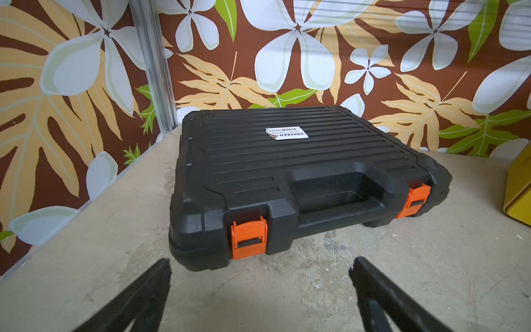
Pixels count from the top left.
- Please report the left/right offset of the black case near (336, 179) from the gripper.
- Right: 0.095 m.
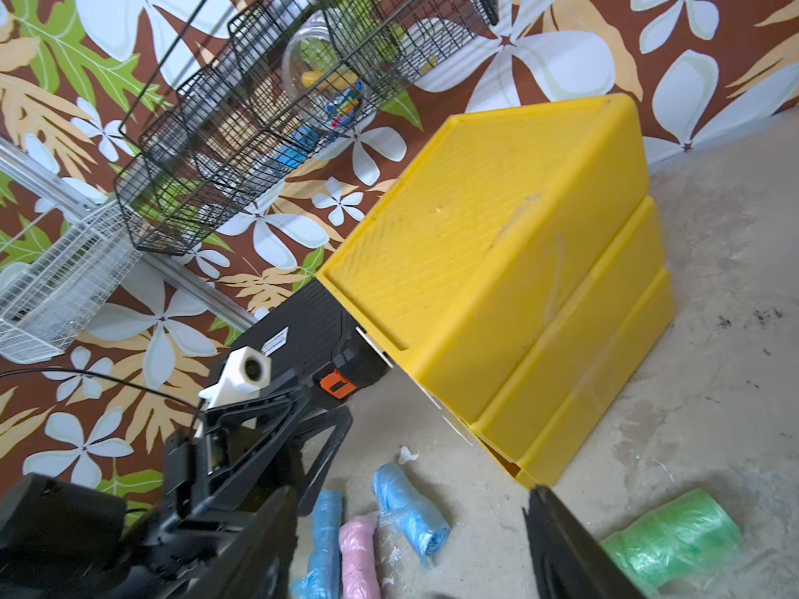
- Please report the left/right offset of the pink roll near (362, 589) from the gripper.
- Left: 0.049 m.
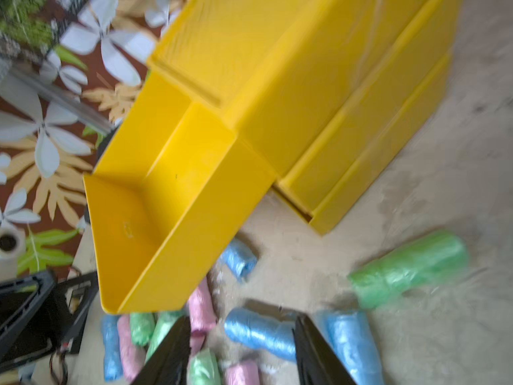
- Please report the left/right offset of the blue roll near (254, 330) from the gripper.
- Right: 0.015 m.
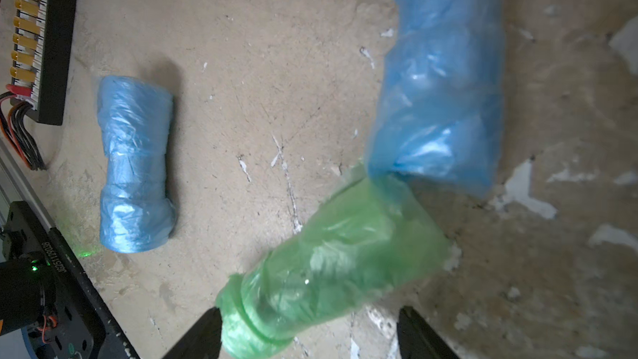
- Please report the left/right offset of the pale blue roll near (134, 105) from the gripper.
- Left: 0.107 m.
